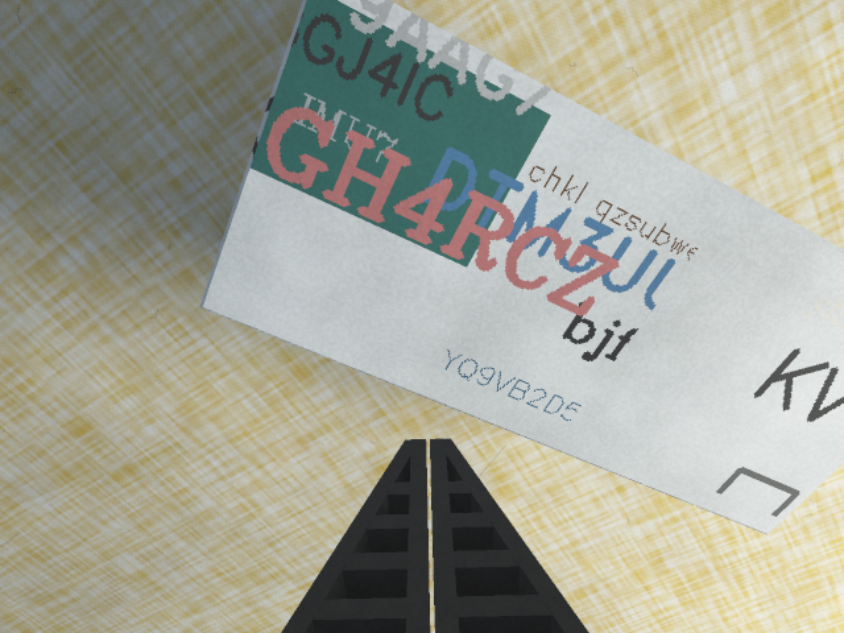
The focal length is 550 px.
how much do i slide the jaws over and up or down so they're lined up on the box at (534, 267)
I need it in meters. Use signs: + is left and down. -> [-0.022, -0.044]
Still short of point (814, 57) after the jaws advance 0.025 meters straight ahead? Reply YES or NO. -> YES.
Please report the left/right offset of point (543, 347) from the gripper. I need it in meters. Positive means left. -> -0.026
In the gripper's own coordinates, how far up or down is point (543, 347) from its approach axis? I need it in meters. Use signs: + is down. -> -0.025
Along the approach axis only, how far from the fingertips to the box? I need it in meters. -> 0.007
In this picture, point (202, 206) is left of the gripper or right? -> left
